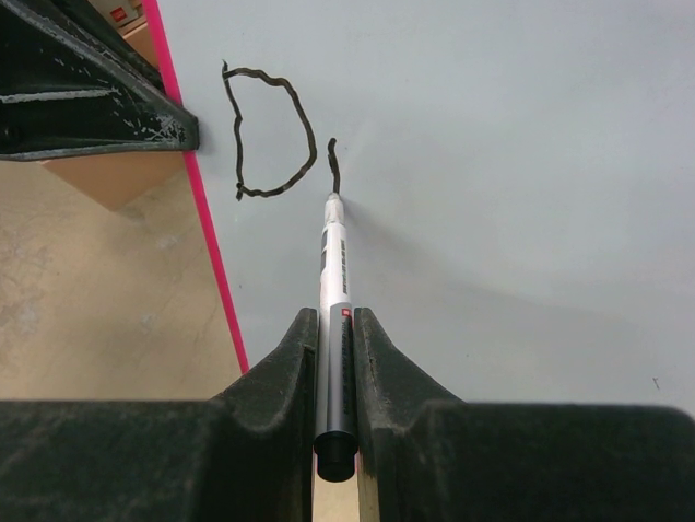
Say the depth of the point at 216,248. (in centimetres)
Estimated at 23.9 cm.
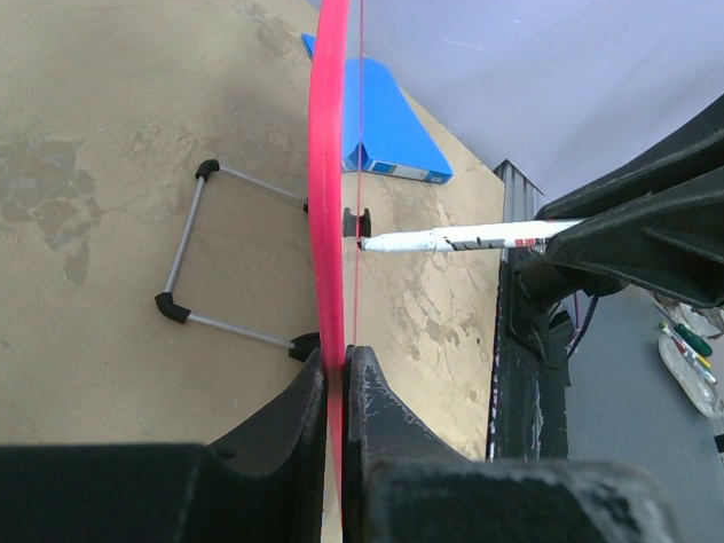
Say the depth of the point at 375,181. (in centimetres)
Estimated at 58.0 cm.
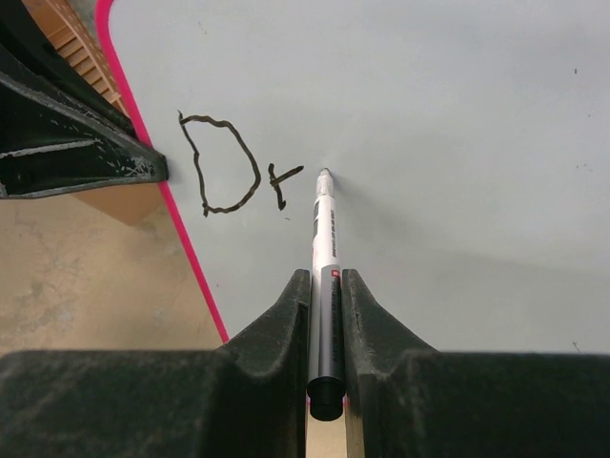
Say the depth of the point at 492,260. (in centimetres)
Estimated at 22.6 cm.
